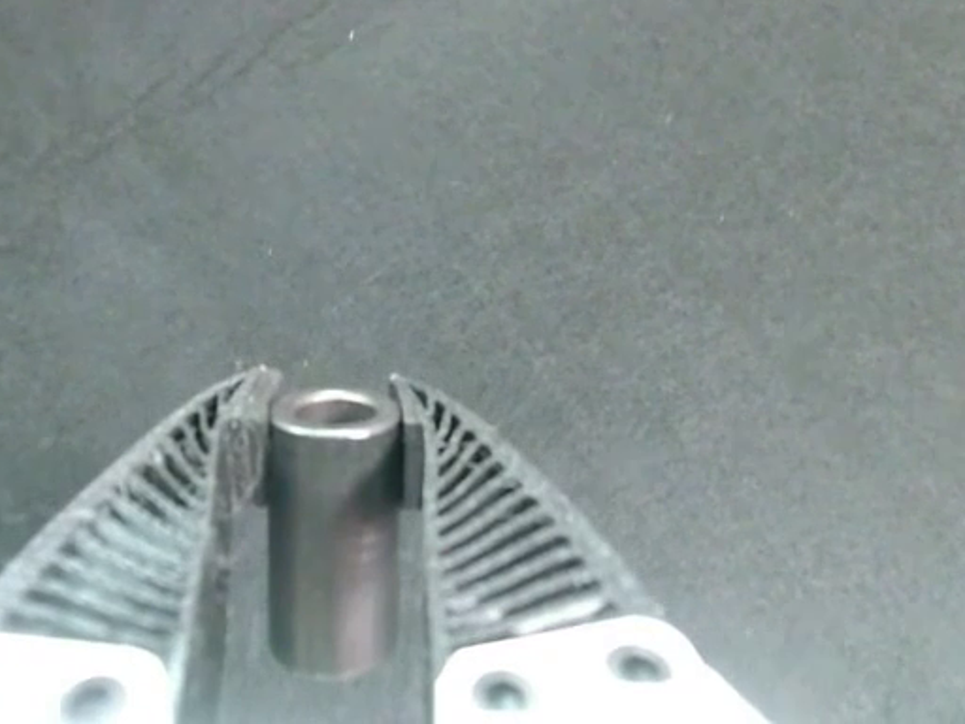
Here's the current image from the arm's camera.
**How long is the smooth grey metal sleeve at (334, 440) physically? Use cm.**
Around 4.2 centimetres long.

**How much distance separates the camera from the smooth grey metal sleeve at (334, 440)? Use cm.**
It's 12.0 centimetres away.

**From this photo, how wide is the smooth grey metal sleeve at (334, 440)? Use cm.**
About 1.9 centimetres, judging by the image.

